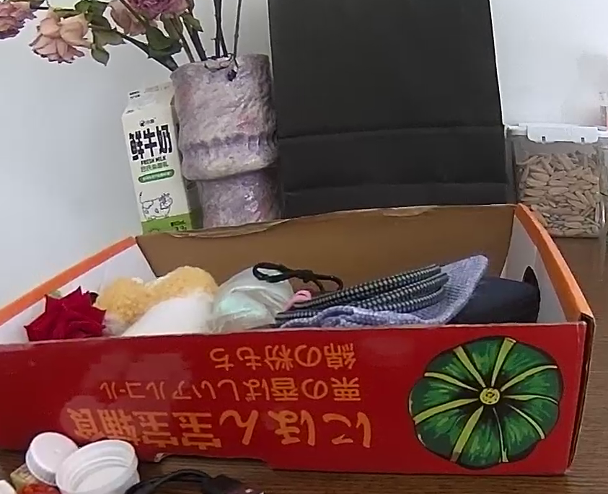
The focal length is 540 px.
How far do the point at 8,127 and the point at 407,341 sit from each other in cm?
95.7

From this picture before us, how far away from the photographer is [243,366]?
20.7cm

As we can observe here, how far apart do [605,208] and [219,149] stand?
439 mm

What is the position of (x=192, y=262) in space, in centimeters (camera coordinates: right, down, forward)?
(-9.6, 1.2, 46.0)

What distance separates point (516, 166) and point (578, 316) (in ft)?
1.361

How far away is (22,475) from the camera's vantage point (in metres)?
0.226

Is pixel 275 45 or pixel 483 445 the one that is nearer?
pixel 483 445

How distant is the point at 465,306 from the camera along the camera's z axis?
24.6 cm

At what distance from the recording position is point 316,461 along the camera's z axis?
21.5 cm

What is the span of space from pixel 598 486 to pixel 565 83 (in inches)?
22.04

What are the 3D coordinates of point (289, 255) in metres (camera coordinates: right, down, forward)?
(-0.012, 0.007, 0.436)

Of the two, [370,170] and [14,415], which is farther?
[370,170]

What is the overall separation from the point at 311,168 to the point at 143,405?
0.429 m

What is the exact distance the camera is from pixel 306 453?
215mm

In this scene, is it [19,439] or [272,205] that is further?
[272,205]

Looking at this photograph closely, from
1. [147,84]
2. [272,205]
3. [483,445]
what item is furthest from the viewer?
[147,84]

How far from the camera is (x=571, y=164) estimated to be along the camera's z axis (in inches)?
20.66

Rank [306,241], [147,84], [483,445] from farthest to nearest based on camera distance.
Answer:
[147,84]
[306,241]
[483,445]

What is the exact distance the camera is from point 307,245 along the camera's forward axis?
0.430 metres

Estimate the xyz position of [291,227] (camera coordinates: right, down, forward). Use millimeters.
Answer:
(-10, -16, 429)

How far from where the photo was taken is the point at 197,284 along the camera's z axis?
34.2cm

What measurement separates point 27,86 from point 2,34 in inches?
10.01

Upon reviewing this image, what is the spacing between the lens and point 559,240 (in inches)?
21.13
